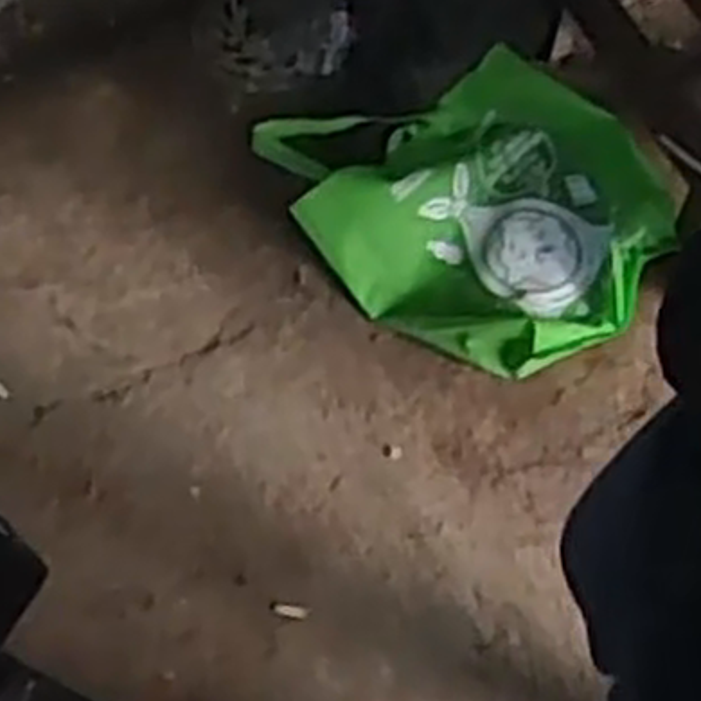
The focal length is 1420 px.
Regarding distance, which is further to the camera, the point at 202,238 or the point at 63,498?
the point at 202,238

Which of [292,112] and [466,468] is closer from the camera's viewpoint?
[466,468]

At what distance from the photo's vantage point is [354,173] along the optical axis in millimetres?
1599

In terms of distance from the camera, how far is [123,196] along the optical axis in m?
1.675

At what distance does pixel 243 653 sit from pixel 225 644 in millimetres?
21

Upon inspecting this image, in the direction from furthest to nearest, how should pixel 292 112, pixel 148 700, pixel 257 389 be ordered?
pixel 292 112 → pixel 257 389 → pixel 148 700

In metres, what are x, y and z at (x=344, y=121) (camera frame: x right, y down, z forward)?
(-0.008, -0.273, 1.700)

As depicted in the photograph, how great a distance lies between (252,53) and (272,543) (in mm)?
657

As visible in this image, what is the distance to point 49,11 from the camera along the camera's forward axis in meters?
1.714

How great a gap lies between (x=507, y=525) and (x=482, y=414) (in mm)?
132

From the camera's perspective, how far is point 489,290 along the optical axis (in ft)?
5.260

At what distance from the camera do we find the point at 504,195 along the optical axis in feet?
5.455

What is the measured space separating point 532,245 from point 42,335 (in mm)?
567

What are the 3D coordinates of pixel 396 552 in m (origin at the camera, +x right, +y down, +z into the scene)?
(0.048, 0.213, 1.494)

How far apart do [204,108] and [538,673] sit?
0.788 meters

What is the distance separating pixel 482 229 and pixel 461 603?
43.8 centimetres

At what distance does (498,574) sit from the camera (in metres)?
1.481

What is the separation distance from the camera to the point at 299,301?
162.7 cm

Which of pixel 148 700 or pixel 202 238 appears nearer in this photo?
pixel 148 700

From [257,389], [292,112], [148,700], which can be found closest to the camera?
[148,700]

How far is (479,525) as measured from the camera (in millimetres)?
1499

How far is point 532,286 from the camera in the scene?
1.609 meters

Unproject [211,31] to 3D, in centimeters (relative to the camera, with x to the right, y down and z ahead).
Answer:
(-17.8, -40.6, 180.8)
